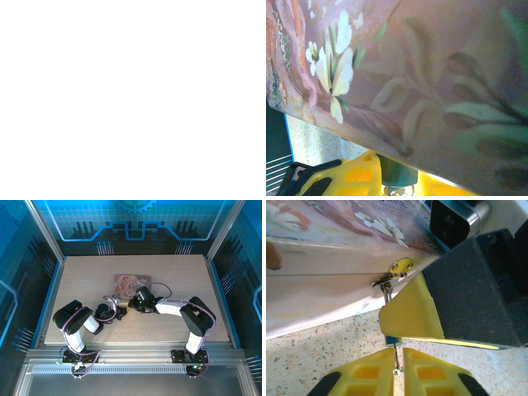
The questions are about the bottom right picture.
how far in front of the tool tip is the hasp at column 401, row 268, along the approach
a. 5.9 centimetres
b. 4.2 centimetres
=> b. 4.2 centimetres
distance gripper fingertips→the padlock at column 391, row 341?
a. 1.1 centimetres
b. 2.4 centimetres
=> a. 1.1 centimetres
